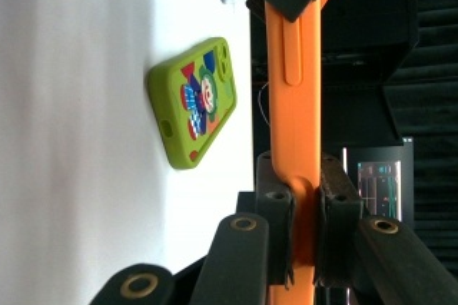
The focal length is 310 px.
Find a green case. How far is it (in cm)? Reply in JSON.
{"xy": [189, 80], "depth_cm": 23.2}
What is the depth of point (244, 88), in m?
0.44
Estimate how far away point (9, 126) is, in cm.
10.9
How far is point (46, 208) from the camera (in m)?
0.12
